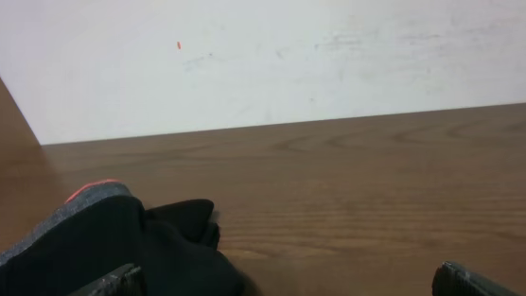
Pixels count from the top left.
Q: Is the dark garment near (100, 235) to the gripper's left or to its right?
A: left
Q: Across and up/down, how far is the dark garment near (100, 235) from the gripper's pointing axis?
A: left 6.0 inches and down 3.3 inches
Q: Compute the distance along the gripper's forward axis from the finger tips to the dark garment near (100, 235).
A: about 5.0 inches
